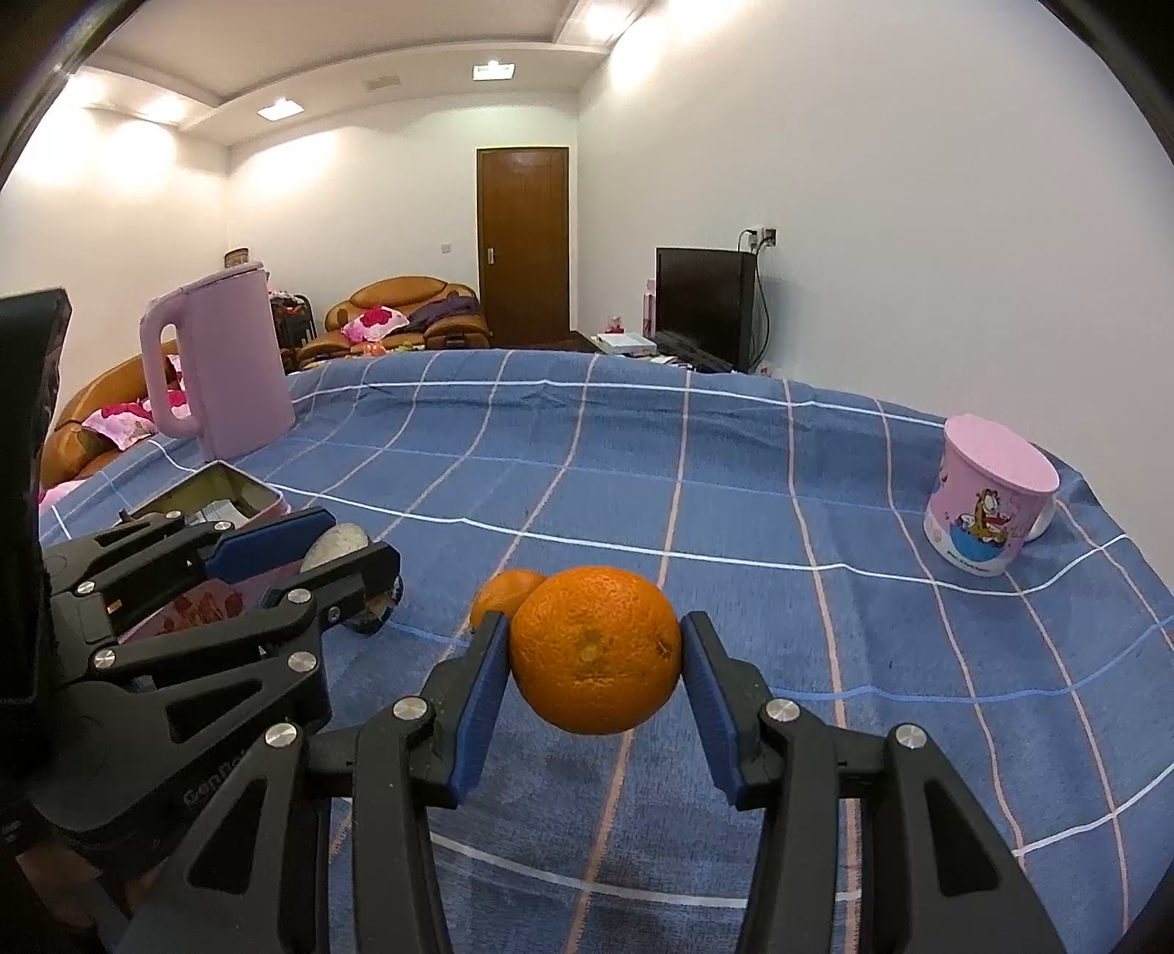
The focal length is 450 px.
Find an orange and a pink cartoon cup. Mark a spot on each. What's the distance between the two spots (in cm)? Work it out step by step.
Orange: pixel (593, 637), depth ~ 10.2 cm
Pink cartoon cup: pixel (976, 472), depth ~ 20.8 cm
Difference in the image plane ~ 24.8 cm
Depth difference = 20.8 - 10.2 = 10.6 cm
Straight-line distance = sqrt(difference in the image plane**2 + depth difference**2) = sqrt(24.8**2 + 10.6**2) = 27.0 cm
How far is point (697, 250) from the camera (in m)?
1.568
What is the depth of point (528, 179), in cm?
339.6
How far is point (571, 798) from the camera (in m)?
0.135
